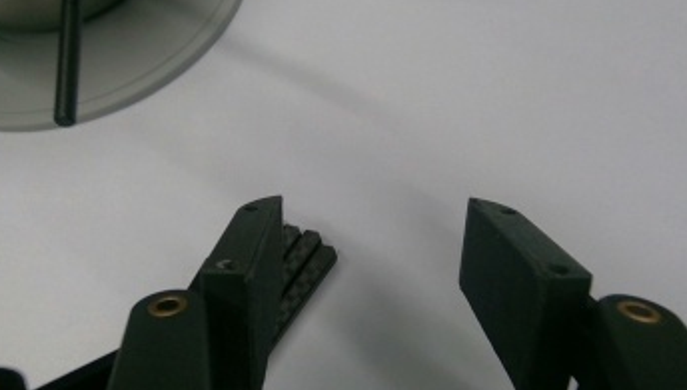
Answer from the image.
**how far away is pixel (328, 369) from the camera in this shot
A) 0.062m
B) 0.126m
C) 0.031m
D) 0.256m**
B

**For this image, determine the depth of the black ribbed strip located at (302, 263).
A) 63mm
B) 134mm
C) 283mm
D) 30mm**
B

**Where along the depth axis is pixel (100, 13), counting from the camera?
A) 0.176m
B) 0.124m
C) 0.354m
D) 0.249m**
A

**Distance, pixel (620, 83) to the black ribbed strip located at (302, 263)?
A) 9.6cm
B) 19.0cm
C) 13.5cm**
C

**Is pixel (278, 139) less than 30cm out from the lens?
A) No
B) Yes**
B

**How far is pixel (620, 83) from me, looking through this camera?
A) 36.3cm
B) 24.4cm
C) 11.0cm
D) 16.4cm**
D

